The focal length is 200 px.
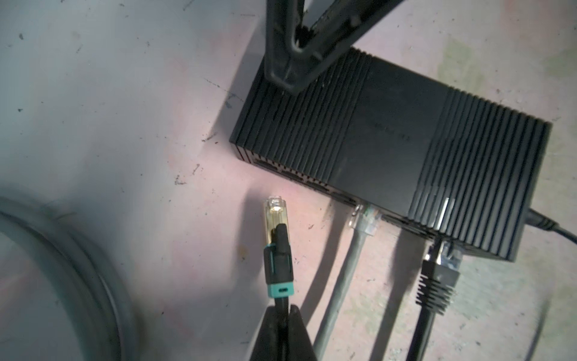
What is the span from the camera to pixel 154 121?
126mm

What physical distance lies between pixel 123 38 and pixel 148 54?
0.020m

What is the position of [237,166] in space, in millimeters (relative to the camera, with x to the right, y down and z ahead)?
(-27, -17, 124)

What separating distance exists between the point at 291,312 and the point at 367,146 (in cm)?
8.3

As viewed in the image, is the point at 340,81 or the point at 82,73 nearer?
the point at 340,81

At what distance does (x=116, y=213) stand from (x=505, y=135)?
0.218 meters

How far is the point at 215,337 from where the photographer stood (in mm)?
115

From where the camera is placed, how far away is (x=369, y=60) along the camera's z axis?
10.8 cm

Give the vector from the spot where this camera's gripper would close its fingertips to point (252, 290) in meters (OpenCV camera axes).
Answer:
(-0.016, 0.000, 0.023)

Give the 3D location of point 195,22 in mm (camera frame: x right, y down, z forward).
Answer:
(-56, -105, 132)

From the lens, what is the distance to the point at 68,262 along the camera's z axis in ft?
0.371

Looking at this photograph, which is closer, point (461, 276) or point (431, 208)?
point (431, 208)

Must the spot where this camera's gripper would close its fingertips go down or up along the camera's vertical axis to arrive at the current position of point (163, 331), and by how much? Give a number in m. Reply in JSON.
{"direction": "down", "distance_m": 0.021}

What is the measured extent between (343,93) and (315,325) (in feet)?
0.395

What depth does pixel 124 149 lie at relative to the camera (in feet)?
0.409

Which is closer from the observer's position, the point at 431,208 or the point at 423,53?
the point at 431,208

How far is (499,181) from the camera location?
10.1 cm

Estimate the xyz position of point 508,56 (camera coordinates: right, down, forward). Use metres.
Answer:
(0.147, -0.084, 0.132)

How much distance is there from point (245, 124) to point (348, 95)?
5.6cm

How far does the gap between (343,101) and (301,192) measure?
5.1cm

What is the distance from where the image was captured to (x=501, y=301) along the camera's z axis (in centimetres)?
11.9

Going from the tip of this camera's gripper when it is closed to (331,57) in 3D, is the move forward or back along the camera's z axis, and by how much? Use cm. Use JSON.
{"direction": "back", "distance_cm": 1.8}

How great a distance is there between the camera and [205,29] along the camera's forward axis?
0.132m

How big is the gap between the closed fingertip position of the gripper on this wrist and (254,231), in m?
0.043

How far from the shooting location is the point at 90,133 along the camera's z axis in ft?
0.412
